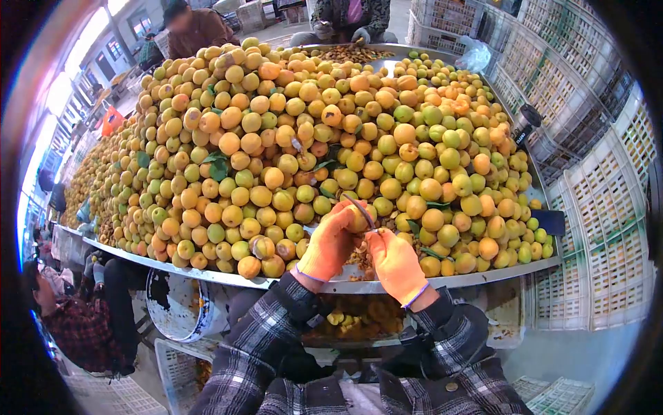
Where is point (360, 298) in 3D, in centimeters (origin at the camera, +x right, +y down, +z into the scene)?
(5.8, 24.9, 58.2)

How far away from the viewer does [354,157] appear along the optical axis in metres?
0.477

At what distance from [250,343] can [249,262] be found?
0.168 metres

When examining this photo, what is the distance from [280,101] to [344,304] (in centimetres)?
57.0

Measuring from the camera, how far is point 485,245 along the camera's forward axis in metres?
0.393

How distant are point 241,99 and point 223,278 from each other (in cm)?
41.7

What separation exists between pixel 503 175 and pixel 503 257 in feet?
0.740

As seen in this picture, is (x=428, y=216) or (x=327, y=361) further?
(x=327, y=361)

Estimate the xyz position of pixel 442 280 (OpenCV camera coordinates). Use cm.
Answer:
(21.8, 14.6, 40.0)

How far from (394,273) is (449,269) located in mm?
198

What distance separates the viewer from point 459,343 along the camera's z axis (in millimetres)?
260

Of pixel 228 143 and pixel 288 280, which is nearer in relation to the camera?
pixel 288 280

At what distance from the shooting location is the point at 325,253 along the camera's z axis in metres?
0.325

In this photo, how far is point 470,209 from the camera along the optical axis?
0.405 metres

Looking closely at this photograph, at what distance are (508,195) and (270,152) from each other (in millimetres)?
656

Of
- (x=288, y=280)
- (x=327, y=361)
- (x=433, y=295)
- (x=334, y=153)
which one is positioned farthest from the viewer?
(x=327, y=361)

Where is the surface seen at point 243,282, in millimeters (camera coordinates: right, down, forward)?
(-211, 151, 408)

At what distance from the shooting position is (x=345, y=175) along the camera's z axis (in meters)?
0.490

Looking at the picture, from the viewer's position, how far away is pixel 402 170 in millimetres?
450

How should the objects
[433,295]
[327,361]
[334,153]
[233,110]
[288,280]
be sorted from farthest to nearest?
[327,361], [334,153], [233,110], [288,280], [433,295]

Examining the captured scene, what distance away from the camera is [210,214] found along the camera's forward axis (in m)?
0.401

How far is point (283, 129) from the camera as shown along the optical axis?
43.2 cm
